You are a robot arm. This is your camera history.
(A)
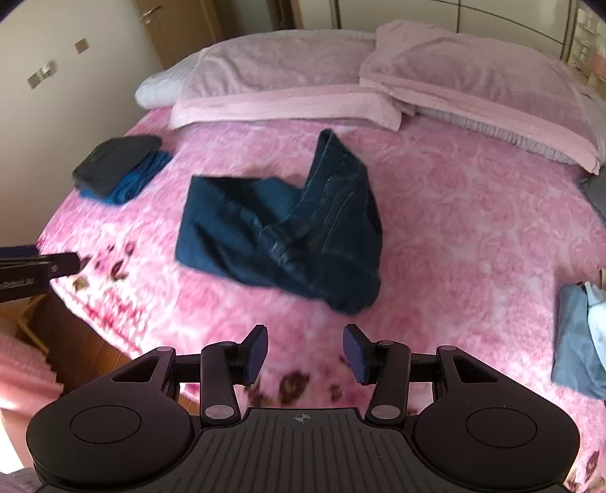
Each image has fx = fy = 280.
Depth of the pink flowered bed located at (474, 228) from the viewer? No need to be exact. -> 483 mm
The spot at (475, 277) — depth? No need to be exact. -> 433 mm
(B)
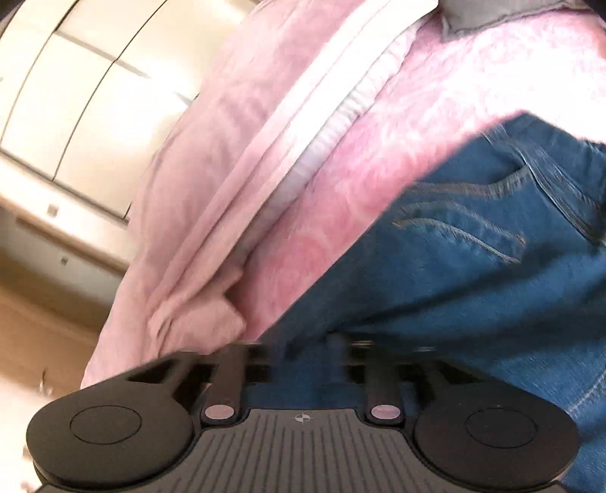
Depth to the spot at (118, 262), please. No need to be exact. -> 1726 mm
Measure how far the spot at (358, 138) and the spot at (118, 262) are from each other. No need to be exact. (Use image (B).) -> 1998 mm
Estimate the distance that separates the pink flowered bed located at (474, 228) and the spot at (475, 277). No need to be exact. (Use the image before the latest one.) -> 111 mm
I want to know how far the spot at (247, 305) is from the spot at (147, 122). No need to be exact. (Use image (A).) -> 880 mm
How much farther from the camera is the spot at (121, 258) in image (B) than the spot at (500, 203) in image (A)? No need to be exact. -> 1208 mm
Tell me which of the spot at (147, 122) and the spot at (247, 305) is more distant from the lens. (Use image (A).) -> the spot at (147, 122)
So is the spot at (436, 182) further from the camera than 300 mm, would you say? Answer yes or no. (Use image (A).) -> yes
